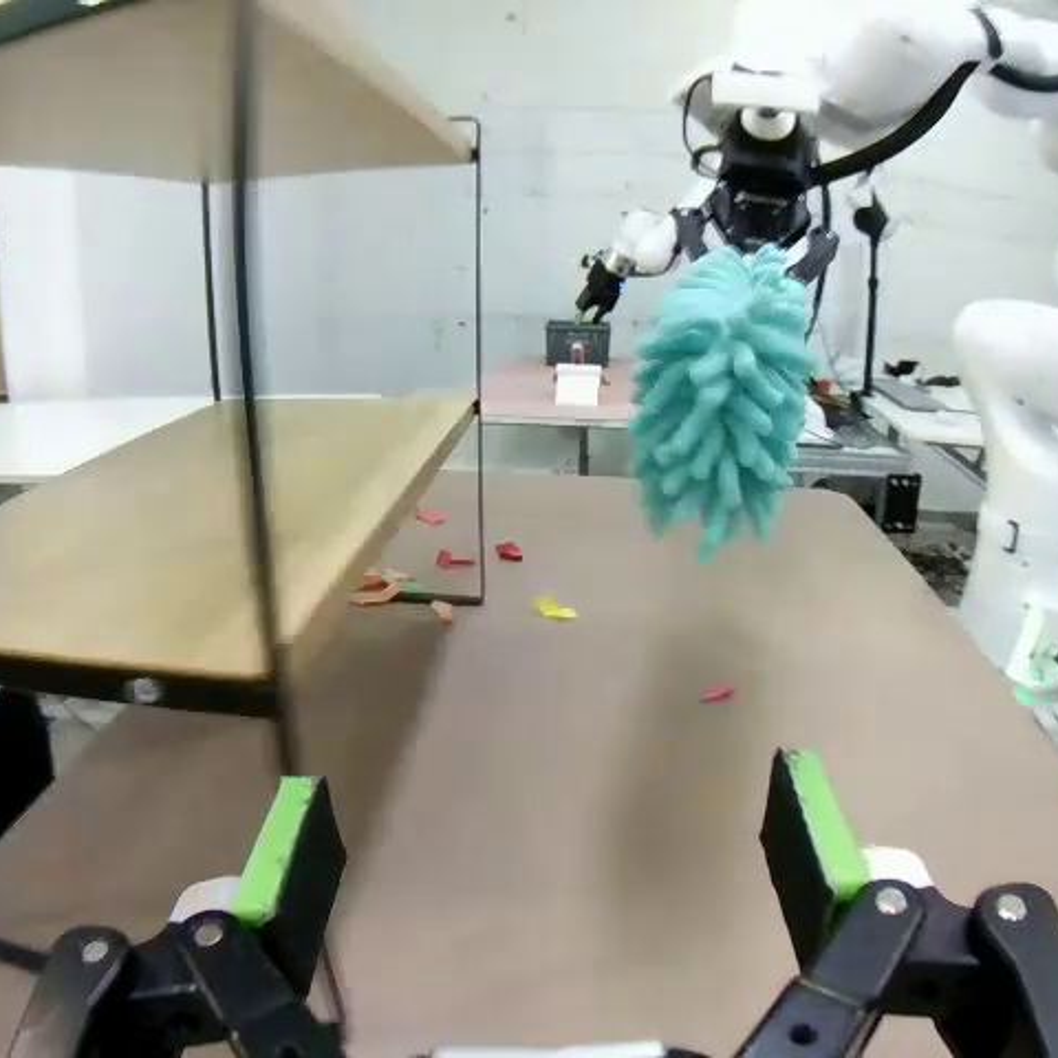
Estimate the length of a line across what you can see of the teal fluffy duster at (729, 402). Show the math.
Physical span ≈ 6.1 cm
Edges: (637, 391), (803, 411)
Apparent span = sqrt((803 - 637)^2 + (411 - 391)^2) = 167 px
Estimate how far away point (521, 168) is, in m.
3.07
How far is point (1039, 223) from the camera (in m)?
2.80
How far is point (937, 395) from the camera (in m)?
2.08
